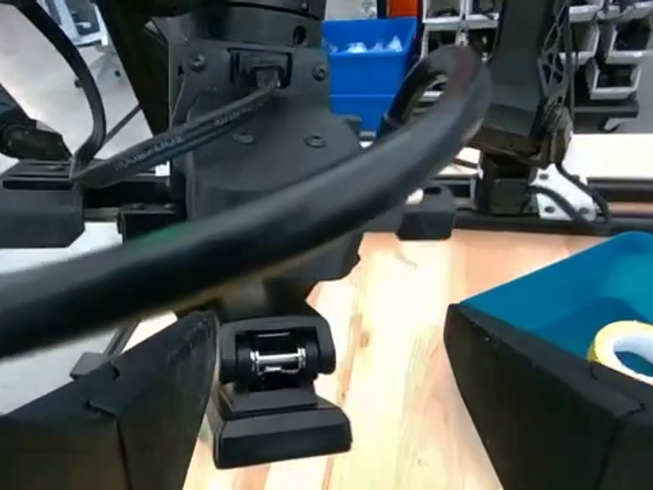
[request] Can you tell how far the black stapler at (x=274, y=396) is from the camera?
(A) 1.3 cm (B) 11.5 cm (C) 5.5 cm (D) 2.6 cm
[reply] B
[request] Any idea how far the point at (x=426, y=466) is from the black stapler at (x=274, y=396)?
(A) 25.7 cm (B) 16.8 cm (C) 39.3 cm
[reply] A
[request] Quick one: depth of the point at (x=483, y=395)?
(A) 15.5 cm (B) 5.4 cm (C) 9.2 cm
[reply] C
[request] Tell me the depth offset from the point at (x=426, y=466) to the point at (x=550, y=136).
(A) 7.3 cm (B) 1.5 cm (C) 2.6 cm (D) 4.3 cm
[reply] A
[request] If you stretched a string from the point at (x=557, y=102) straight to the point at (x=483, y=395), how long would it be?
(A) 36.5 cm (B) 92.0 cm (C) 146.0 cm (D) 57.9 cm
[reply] A
